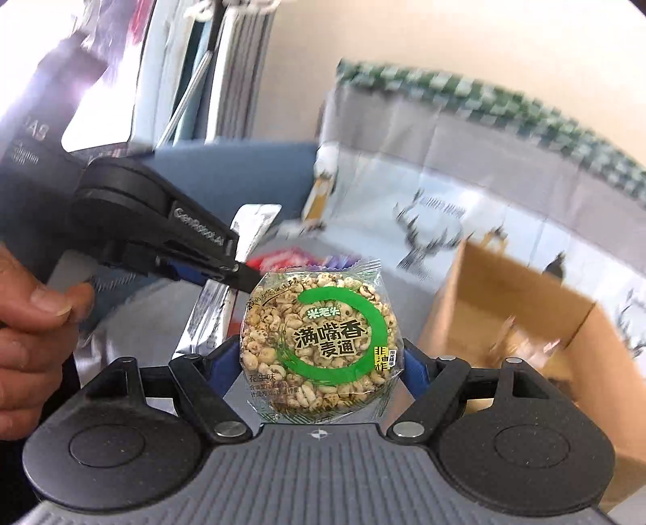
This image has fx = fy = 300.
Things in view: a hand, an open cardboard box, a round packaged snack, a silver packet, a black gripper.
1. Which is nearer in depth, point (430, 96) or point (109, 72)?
The nearer one is point (430, 96).
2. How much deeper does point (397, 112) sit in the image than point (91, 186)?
Roughly 56.2 cm.
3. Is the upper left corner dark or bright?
Bright, overexposed in places.
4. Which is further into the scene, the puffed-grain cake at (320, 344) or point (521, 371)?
The puffed-grain cake at (320, 344), by depth.
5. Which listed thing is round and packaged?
Snack
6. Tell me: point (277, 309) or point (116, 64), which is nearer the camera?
It looks like point (277, 309) is nearer.
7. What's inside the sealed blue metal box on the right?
The box is open brown cardboard, with a clear-wrapped item inside.
